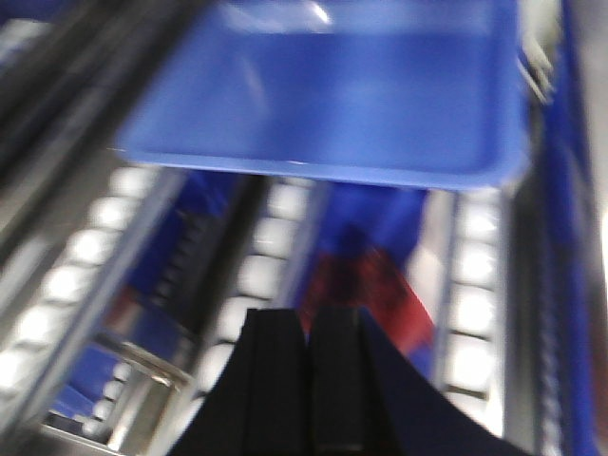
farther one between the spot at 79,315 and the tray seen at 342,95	The tray seen at 342,95.
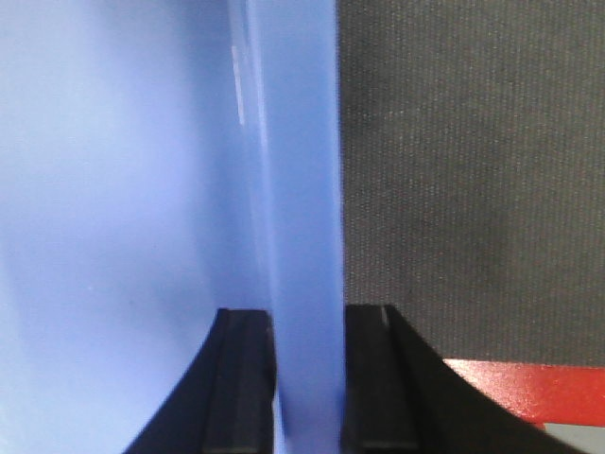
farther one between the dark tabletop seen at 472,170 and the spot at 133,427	The dark tabletop seen at 472,170.
